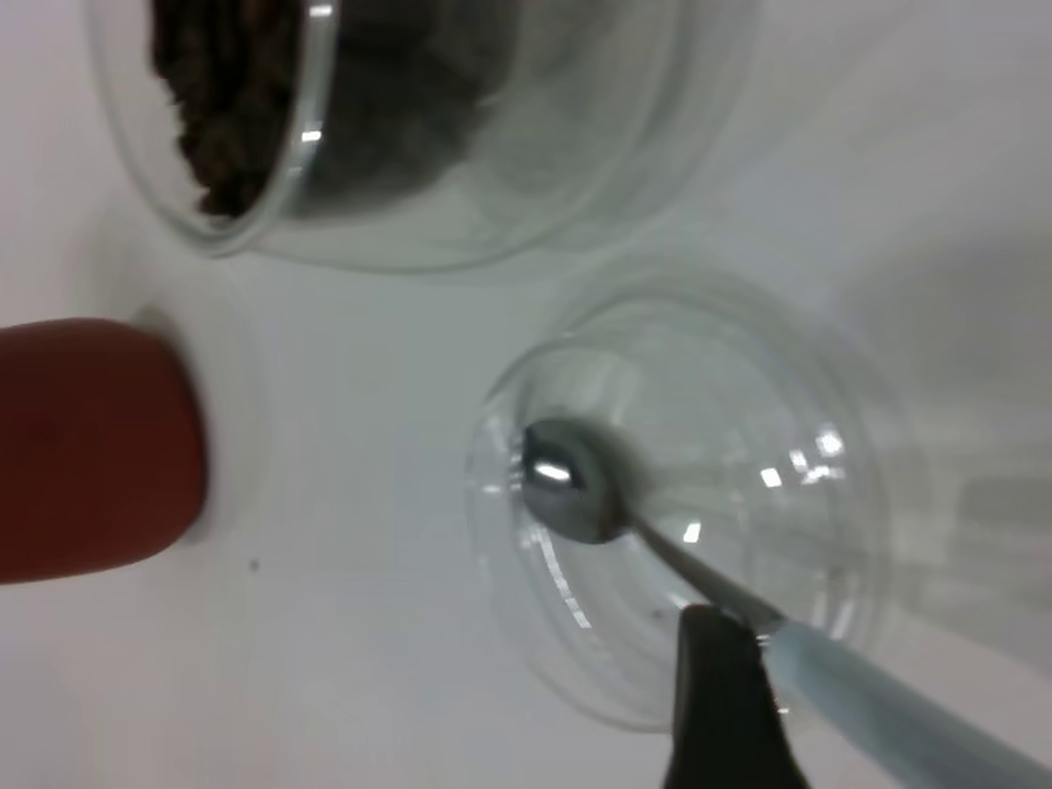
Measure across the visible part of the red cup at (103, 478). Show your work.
Physical span ≈ 9.0 cm
Opposite edges: (103, 321), (103, 569)
Span in pixels = 569 - 321 = 248 px
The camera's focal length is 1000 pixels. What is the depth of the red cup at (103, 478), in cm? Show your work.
Distance from the camera = focal length · physical span / span in pixels = 1000 · 9.0 / 248 = 36.3 cm
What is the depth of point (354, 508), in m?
0.298
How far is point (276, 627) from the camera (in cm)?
34.9
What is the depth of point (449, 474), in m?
0.260
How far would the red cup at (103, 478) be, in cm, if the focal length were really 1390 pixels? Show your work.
Distance from the camera = focal length · physical span / span in pixels = 1390 · 9.0 / 248 = 50.4 cm
